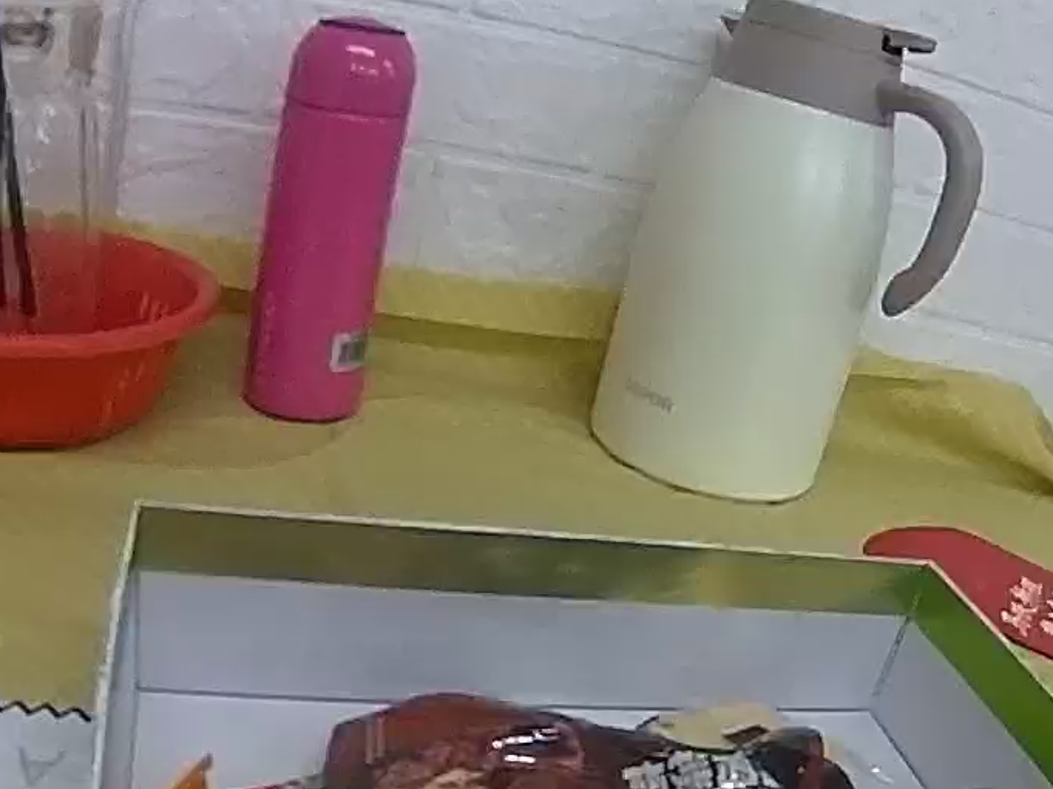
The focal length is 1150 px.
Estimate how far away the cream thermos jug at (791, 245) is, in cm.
60.2
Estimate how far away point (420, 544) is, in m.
0.349
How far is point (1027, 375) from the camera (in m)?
0.792
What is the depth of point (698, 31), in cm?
61.5
